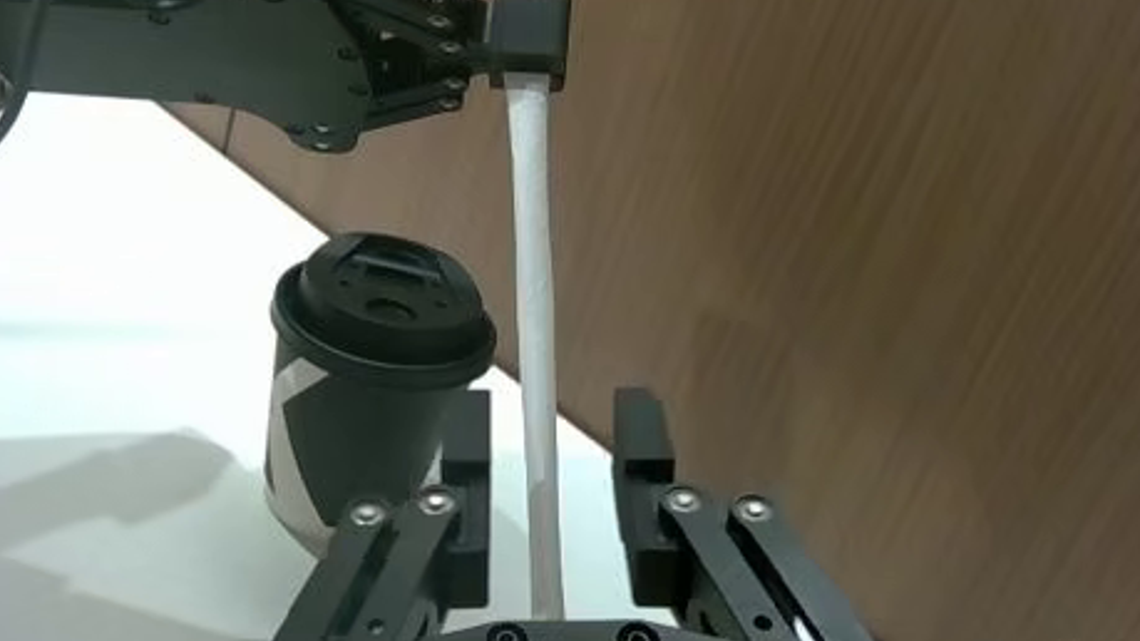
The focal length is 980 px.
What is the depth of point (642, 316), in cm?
50.2
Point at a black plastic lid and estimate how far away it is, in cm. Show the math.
Position in the image: (383, 311)
Endpoints: (280, 284), (494, 338)
Span in the image = √((494 − 280)² + (338 − 284)²) = 221 px
Actual span ≈ 8.6 cm
Depth = focal length × actual span ÷ span in the image = 980 × 8.6 ÷ 221 = 38.1 cm
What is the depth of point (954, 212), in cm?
39.4
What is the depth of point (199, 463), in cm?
42.3
